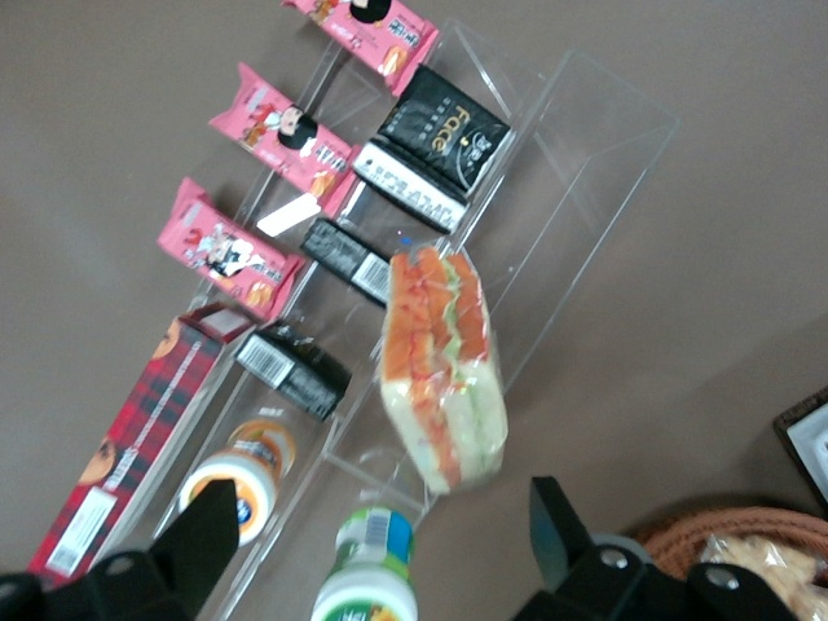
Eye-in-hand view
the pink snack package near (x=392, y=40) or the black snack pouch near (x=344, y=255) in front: the black snack pouch
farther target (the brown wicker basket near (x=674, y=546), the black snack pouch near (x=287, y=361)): the brown wicker basket
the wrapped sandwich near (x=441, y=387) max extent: 130 millimeters
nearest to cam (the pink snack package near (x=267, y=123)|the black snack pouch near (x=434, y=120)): the black snack pouch
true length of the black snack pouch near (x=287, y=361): 70 millimeters
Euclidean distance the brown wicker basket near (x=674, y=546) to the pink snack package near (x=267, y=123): 501 millimeters
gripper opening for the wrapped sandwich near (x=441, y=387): 49 millimeters
